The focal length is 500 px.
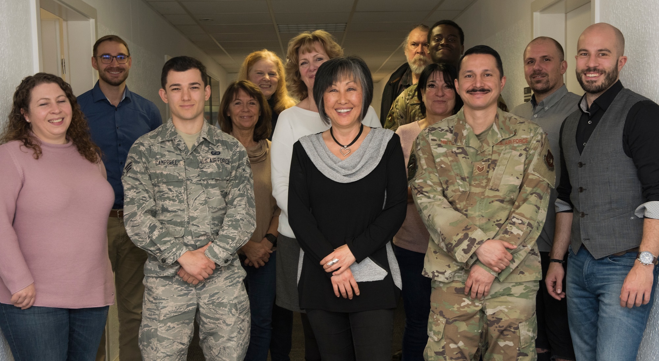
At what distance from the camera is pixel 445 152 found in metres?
2.17

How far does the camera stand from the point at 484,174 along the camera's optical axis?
2094 mm

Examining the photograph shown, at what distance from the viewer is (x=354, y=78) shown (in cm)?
209

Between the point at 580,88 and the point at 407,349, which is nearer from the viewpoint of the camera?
the point at 407,349

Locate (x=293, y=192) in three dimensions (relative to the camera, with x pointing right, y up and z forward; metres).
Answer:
(-0.15, -0.05, 2.03)

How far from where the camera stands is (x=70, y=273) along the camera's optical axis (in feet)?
6.74

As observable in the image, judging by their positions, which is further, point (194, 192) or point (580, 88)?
point (580, 88)

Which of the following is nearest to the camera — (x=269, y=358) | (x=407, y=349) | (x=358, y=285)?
(x=358, y=285)

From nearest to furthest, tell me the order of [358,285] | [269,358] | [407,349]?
[358,285] < [407,349] < [269,358]

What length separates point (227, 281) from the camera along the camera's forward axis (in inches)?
85.4

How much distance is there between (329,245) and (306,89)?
1061 mm

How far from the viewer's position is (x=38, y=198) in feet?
6.55

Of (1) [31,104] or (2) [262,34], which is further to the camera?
(2) [262,34]

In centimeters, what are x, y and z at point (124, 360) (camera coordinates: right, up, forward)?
(-127, -111, 308)

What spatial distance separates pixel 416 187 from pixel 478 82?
522mm

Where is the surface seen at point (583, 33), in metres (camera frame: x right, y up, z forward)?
(1.13, 0.65, 2.22)

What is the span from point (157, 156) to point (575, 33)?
10.7 ft

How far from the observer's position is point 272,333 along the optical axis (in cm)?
286

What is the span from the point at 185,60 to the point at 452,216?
1.34m

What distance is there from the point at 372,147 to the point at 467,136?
0.45m

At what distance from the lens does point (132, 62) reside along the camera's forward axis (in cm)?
474

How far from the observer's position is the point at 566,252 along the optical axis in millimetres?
2396

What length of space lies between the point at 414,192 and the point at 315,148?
0.48m
